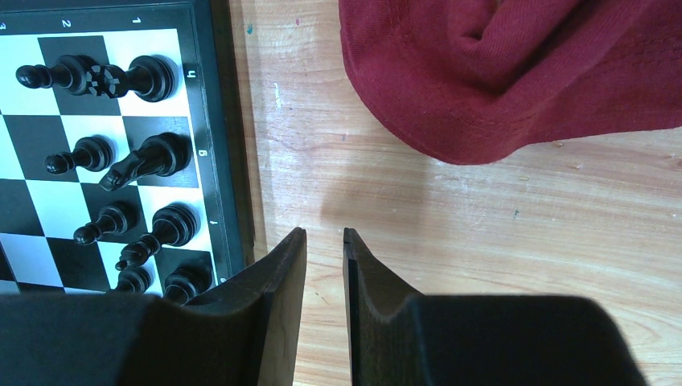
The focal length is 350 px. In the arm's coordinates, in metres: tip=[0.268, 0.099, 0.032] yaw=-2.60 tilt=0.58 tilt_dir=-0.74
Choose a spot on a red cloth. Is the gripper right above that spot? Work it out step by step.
Red cloth: at (484, 78)
Where the gripper would land: (331, 221)
Offset right in the image ≈ 0.053 m
Offset up in the image ≈ 0.065 m
Image right, in the arm's axes = (cos(yaw), sin(yaw)) = (cos(-2.60), sin(-2.60)) = (-0.857, -0.516)
Image up, in the arm's axes = (-sin(yaw), cos(yaw)) = (0.516, -0.857)
Move = offset right × image right + offset up × image up = 0.053 × (-0.857, -0.516) + 0.065 × (0.516, -0.857) = (-0.012, -0.083) m
Goal = tip + move = (0.268, 0.099) + (-0.012, -0.083) = (0.256, 0.016) m
Length of the move = √((-0.012)² + (-0.083)²) = 0.084 m
Lined up (within 0.02 m)? 0.084 ≥ 0.02, so no
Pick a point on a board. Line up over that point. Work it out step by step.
Board: at (51, 203)
Where the gripper would land: (331, 221)
Offset right in the image ≈ -0.139 m
Offset up in the image ≈ 0.005 m
Image right, in the arm's axes = (cos(yaw), sin(yaw)) = (cos(-2.60), sin(-2.60)) = (-0.857, -0.516)
Image up, in the arm's axes = (-sin(yaw), cos(yaw)) = (0.516, -0.857)
Move = offset right × image right + offset up × image up = -0.139 × (-0.857, -0.516) + 0.005 × (0.516, -0.857) = (0.122, 0.067) m
Goal = tip + move = (0.268, 0.099) + (0.122, 0.067) = (0.390, 0.166) m
Length of the move = √(0.122² + 0.067²) = 0.139 m
Lined up before moving (within 0.02 m)? 0.139 ≥ 0.02, so no
